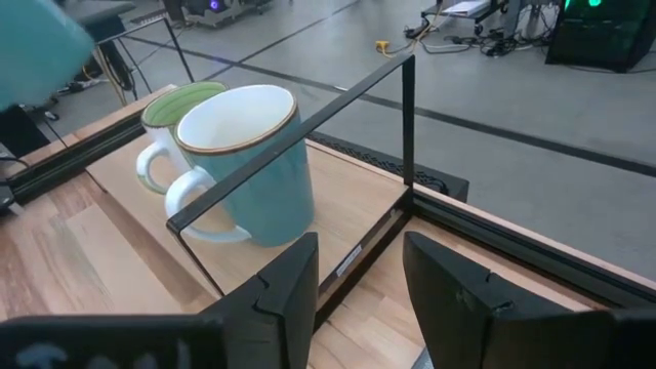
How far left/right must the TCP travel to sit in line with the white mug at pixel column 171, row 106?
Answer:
left by 17.3 centimetres
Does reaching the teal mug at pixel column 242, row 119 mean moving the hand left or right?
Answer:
left
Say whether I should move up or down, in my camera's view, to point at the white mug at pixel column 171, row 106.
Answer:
up
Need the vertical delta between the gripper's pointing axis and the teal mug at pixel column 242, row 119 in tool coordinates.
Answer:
up by 1.2 centimetres
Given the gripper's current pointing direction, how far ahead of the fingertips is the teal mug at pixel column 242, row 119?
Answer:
17.4 centimetres
